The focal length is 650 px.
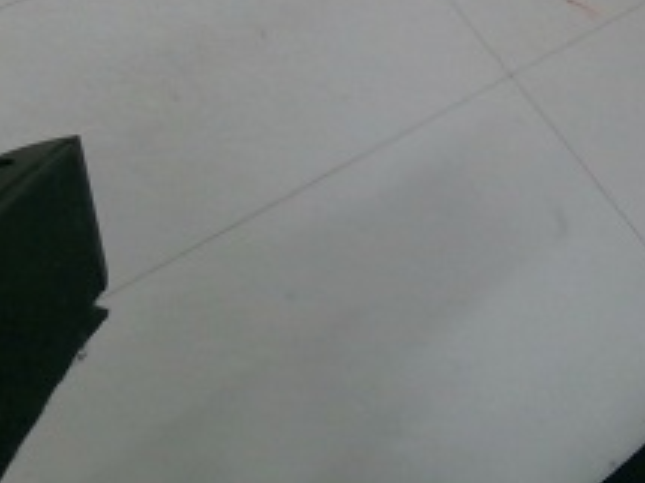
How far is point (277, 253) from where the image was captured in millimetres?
173

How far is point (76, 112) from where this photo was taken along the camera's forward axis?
0.182 metres

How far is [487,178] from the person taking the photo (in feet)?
0.610

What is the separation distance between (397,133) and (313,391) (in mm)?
77

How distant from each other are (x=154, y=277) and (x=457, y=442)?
86 mm

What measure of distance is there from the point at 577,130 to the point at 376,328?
90 mm

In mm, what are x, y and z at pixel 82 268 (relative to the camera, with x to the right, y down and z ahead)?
(-31, 3, 88)

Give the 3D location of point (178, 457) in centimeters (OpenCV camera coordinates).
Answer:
(-3.3, 4.9, 15.4)

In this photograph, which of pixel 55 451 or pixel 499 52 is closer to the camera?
pixel 55 451

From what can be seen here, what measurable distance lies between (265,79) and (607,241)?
4.35 inches

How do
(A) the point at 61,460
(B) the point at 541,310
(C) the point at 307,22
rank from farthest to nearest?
(C) the point at 307,22, (B) the point at 541,310, (A) the point at 61,460

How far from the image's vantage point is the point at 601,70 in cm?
20.3

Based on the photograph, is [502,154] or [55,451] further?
[502,154]

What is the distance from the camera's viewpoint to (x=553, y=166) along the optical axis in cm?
18.9

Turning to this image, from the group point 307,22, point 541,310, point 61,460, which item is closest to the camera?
point 61,460

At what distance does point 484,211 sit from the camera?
0.598 ft

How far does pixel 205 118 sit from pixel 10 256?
117mm

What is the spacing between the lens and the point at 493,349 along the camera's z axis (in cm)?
16.8

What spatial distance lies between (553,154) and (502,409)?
7.8 centimetres

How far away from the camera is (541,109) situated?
19.6 cm

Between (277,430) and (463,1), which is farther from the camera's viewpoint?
(463,1)

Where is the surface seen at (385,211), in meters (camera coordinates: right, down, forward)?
(0.018, -0.008, 0.180)

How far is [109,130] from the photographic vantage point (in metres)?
0.181
